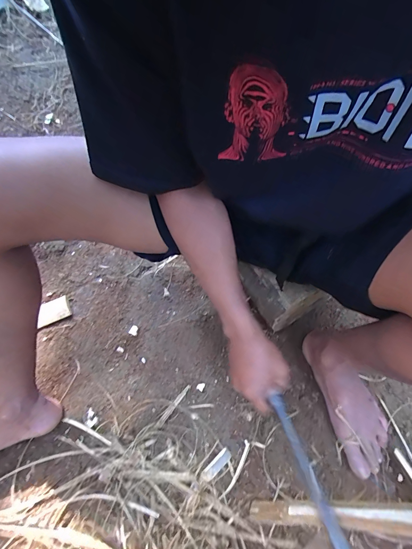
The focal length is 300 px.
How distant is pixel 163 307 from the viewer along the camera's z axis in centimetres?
64.5

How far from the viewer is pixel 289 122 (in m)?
0.229

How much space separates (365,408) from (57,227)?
547 mm

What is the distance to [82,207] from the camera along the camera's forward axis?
371 mm

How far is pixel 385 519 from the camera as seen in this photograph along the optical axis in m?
0.310

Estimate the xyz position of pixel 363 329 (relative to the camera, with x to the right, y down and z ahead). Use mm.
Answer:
(220, 76, 421)

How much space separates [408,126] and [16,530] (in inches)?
28.90

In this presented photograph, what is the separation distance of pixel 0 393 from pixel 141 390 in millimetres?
225

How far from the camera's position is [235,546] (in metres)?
0.471

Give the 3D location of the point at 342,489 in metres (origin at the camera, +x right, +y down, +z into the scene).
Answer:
(0.221, 0.349, 0.488)

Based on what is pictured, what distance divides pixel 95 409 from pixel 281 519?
1.168 ft

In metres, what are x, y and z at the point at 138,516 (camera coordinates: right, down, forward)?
(-0.108, 0.390, 0.483)

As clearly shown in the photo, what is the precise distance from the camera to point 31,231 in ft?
1.156

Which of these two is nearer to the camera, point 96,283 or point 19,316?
point 19,316

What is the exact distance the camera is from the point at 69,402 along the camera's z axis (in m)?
0.572

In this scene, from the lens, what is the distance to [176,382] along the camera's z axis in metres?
0.578

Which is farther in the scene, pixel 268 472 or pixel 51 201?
pixel 268 472

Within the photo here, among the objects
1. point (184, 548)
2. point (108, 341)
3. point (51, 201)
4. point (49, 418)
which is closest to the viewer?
point (51, 201)

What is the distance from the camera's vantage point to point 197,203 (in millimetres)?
359

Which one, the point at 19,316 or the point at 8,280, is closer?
the point at 8,280

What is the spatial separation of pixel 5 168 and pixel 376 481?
2.227ft

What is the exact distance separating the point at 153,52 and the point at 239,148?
9.5 centimetres

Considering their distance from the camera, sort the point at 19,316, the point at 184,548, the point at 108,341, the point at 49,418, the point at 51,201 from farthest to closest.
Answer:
the point at 108,341
the point at 49,418
the point at 184,548
the point at 19,316
the point at 51,201
